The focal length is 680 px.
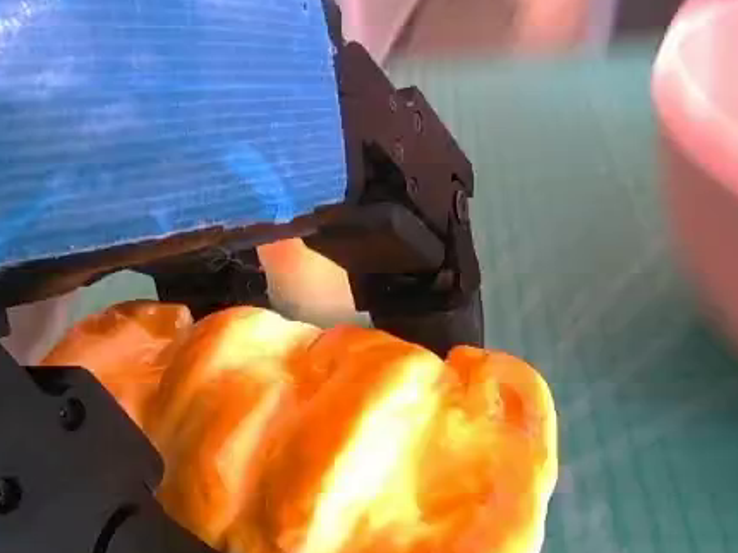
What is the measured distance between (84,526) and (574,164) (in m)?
0.311

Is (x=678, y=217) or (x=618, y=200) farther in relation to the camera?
(x=618, y=200)

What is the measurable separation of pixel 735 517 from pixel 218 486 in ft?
0.563

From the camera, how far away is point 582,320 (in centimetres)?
26.4

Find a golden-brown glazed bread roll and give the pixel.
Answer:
[366, 492]

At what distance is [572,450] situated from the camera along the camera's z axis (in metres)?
0.221

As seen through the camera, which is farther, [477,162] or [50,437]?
[477,162]

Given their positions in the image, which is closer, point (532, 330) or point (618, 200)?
point (532, 330)

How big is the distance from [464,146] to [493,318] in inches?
5.05

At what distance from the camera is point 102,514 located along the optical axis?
7.9cm

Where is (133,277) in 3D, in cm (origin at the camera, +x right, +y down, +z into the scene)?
(-11.0, 0.1, 31.0)

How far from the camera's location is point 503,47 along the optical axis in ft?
6.195

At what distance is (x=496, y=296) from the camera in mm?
279

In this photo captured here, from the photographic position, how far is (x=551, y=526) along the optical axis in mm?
202

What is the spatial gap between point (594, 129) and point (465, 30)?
1.742 meters

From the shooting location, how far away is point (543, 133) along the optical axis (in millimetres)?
368

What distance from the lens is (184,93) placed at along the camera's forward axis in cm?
6.8

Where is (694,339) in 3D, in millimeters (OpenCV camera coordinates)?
(121, 24, 252)
